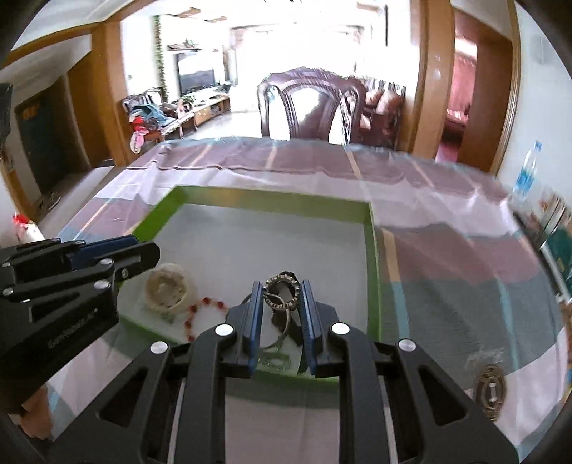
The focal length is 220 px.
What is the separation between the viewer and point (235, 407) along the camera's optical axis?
0.501 feet

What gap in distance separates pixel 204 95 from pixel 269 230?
4.57m

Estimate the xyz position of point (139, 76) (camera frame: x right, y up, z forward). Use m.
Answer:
(-2.187, 2.390, 2.184)

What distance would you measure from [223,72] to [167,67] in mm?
2156

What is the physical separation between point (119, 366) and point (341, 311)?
26.6 cm

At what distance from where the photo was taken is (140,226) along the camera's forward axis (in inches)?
9.29

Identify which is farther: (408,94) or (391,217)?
(408,94)

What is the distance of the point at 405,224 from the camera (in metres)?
0.33

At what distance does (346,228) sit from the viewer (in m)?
0.28

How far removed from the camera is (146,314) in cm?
21.8

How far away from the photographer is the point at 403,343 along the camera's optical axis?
0.06 metres

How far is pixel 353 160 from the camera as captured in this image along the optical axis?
510 millimetres

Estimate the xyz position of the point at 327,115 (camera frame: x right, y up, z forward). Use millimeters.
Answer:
(181, 476, 790)

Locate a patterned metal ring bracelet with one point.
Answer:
(282,291)

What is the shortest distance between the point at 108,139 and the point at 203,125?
6.112 feet

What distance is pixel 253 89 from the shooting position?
4079 mm

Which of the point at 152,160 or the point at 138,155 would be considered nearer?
the point at 152,160

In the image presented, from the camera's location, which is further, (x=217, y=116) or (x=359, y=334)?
(x=217, y=116)
